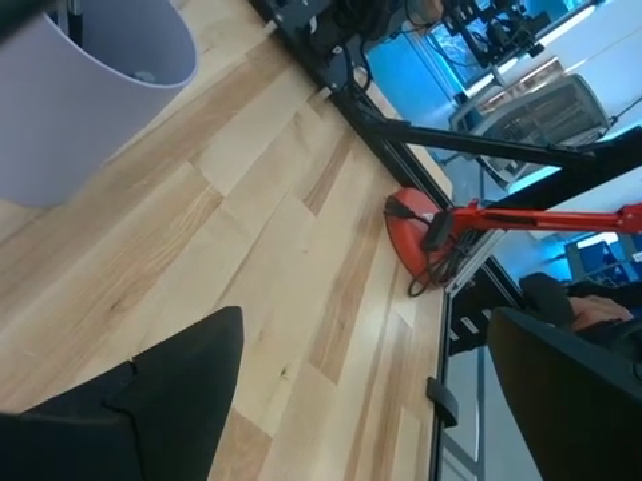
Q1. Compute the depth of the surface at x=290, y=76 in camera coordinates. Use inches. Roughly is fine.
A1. 22 inches

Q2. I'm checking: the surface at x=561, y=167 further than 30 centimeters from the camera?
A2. yes

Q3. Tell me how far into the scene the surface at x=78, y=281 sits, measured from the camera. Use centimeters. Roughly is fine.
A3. 26 centimeters

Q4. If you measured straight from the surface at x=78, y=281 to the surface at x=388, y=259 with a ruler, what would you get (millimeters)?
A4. 359 millimeters

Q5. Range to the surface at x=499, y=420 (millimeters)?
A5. 2458 millimeters

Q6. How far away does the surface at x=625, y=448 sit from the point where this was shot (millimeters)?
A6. 63 millimeters

